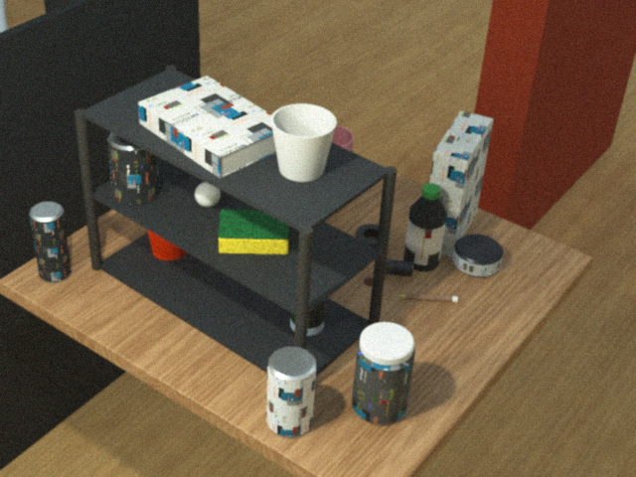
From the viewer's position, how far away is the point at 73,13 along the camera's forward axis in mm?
1831

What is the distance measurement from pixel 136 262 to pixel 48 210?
183mm

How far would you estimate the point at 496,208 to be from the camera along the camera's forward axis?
2.728m

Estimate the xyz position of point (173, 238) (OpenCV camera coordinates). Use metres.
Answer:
(-0.219, 0.001, 1.541)

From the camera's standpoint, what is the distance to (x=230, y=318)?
162.5 centimetres

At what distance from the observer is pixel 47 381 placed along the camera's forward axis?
86.54 inches

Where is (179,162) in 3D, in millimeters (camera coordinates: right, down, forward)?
(-197, -108, 1440)

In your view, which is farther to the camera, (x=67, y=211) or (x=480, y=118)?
(x=67, y=211)

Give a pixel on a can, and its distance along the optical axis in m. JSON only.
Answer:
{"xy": [290, 392], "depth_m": 1.383}

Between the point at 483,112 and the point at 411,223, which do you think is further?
the point at 483,112

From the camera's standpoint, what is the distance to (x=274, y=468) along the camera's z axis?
2228 millimetres

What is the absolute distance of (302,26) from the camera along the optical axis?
395.6 centimetres

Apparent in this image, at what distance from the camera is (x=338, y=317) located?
1.639 meters

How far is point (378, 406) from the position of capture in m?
1.444

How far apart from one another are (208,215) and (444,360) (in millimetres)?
434

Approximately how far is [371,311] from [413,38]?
8.182 ft

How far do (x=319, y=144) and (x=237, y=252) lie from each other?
24.0cm

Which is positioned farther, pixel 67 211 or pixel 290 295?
pixel 67 211

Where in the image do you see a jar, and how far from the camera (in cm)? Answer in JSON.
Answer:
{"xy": [383, 373], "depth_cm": 140.2}
